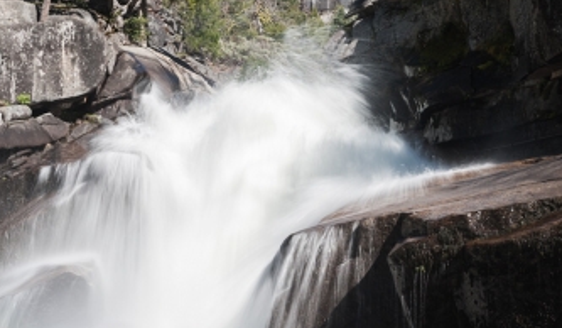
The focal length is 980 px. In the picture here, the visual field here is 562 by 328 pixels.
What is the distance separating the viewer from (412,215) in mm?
11270

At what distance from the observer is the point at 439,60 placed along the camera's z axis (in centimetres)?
2089

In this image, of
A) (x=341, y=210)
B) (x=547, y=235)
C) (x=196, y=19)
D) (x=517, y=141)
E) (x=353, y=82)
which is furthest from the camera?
(x=196, y=19)

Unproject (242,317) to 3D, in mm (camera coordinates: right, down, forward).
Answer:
(-528, 2074, 13236)

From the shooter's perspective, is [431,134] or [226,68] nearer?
[431,134]

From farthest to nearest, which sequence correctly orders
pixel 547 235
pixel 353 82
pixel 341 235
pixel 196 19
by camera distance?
1. pixel 196 19
2. pixel 353 82
3. pixel 341 235
4. pixel 547 235

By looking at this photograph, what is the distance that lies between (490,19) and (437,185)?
6637mm

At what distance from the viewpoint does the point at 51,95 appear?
2197 centimetres

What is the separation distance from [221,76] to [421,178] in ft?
61.4

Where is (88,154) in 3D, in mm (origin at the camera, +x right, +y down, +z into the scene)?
(-3857, -187, 19369)

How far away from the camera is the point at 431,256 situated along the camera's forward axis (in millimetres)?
10801

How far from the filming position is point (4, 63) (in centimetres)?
2170

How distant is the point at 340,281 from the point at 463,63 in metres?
9.63

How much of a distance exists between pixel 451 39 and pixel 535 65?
3583 millimetres

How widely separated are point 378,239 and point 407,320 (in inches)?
41.4

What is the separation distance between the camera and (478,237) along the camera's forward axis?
10620mm

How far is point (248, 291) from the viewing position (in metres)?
13.7

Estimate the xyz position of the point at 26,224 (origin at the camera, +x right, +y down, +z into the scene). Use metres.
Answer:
(-4.78, 1.13, 18.06)

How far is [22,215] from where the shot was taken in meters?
18.4

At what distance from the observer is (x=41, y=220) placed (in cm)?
1812

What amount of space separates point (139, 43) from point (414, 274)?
17.5 meters

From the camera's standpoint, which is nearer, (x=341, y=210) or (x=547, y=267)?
(x=547, y=267)
